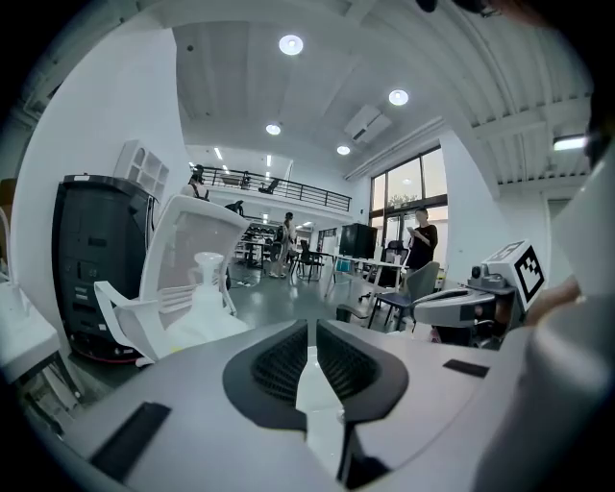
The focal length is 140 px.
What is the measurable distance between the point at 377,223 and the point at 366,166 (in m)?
2.375

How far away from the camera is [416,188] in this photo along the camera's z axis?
12.959ft

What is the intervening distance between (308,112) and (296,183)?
2724mm

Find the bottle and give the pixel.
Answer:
(206, 300)

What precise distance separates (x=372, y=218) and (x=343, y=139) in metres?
3.438

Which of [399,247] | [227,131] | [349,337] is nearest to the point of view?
[349,337]

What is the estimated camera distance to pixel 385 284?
200.0cm

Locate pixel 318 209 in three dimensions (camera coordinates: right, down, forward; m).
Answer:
(0.369, -1.679, 6.024)

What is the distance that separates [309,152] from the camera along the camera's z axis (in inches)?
215.97

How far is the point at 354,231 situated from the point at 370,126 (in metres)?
4.365

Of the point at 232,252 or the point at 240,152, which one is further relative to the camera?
the point at 240,152

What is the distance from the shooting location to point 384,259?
263.3 cm

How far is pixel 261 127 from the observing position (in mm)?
4405

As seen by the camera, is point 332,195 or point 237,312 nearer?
point 237,312

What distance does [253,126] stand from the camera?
14.167 feet

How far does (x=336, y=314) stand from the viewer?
0.397 metres

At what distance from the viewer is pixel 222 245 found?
23.11 inches

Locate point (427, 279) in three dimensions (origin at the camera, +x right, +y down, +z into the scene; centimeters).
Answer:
(97.0, 25.3, 100.2)
